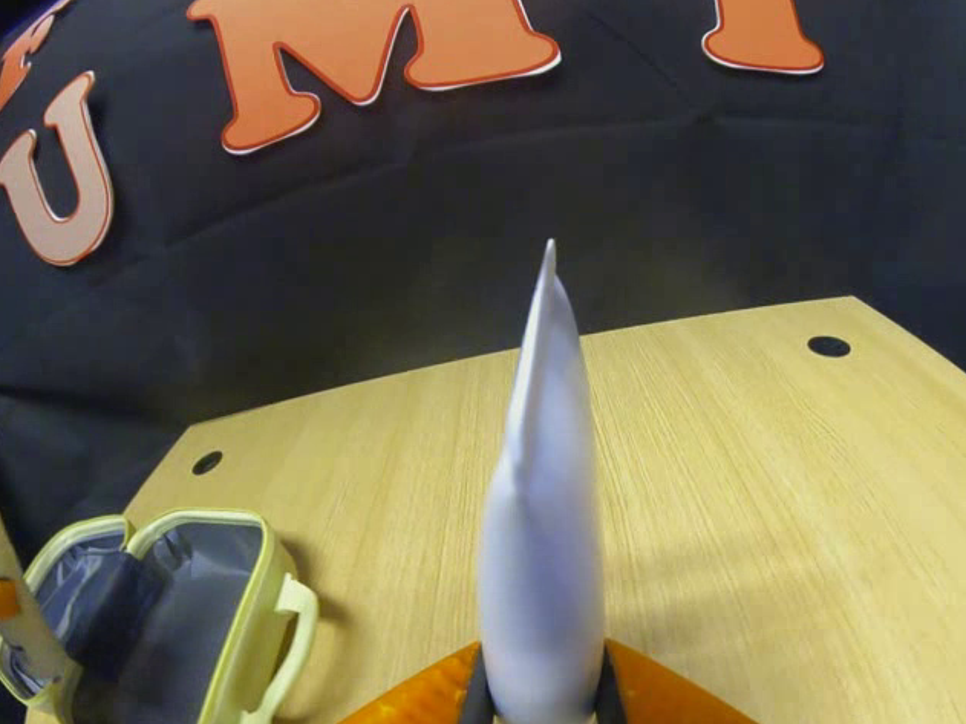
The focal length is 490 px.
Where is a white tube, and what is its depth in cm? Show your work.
Position in the image: (539, 568)
Opposite edges: (487, 498), (594, 492)
Span in pixels = √((594 − 487)² + (498 − 492)²) = 107 px
Actual span ≈ 2.2 cm
Distance from the camera = focal length × actual span / span in pixels = 490 × 2.2 / 107 = 10.1 cm
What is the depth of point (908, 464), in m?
0.347
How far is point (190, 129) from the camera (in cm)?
32.3
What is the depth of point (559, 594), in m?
0.097
